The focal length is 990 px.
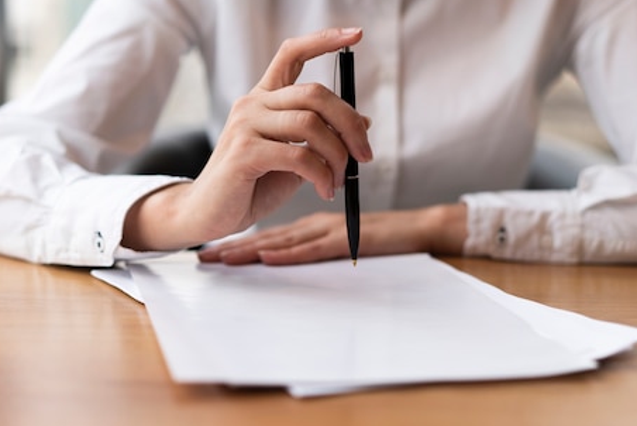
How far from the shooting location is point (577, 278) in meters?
1.00

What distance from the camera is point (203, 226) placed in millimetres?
940

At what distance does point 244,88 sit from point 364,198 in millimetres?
243

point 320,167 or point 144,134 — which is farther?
point 144,134

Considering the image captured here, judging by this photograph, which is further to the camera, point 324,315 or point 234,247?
point 234,247

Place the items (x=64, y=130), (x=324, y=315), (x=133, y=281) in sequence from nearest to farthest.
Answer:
(x=324, y=315) → (x=133, y=281) → (x=64, y=130)

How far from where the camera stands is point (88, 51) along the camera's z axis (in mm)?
1320

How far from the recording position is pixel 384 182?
58.5 inches

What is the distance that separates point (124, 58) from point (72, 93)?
93mm

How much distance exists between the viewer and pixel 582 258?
1130mm

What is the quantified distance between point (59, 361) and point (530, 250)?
2.14 ft

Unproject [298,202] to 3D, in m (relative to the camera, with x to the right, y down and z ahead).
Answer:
(-0.03, -0.02, 1.51)

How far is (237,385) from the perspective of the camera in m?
0.55

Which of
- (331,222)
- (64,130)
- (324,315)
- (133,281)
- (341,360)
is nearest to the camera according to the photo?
(341,360)

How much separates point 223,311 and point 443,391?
234mm

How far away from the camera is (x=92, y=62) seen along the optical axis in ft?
4.30

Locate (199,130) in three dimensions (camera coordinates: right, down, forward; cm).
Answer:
(-21, -14, 172)

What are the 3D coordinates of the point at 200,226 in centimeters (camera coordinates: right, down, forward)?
(-11, 1, 94)

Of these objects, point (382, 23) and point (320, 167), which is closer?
point (320, 167)

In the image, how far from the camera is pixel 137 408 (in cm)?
52

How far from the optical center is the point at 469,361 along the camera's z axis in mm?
602

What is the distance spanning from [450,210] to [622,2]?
20.4 inches

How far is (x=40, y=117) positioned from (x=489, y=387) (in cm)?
86
